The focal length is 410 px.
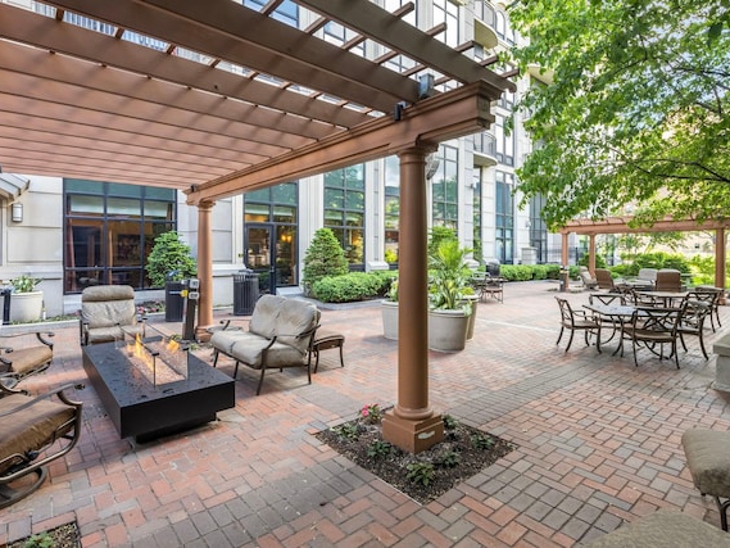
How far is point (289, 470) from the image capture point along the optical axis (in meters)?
3.21

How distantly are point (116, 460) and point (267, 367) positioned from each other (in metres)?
1.90

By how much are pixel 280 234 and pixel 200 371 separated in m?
10.2

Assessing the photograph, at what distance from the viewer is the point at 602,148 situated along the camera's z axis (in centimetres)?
553

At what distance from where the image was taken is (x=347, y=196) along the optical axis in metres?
16.2

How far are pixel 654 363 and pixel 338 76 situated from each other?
21.8ft

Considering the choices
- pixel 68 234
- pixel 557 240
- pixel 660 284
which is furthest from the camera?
pixel 557 240

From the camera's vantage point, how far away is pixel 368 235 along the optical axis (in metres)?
16.9

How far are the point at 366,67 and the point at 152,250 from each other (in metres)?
10.3

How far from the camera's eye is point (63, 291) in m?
9.80

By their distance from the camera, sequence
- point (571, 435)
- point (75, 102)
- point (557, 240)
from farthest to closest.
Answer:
point (557, 240) > point (571, 435) > point (75, 102)

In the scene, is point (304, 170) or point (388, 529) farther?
point (304, 170)

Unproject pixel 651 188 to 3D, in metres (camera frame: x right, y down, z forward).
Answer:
(3.85, -1.16, 5.65)

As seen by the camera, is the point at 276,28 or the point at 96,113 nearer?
the point at 276,28

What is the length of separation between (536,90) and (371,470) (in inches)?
163

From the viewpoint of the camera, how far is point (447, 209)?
2071 cm

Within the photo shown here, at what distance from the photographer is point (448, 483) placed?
3.08 m

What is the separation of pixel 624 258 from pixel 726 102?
27.4m

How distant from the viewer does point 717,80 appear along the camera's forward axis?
16.3 feet

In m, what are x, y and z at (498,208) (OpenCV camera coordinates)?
(7.98, -3.93, 24.83)

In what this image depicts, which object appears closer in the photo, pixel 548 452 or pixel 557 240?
pixel 548 452

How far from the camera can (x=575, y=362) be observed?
663 centimetres

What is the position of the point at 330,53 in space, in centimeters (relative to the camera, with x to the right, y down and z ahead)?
(-24, -149, 276)
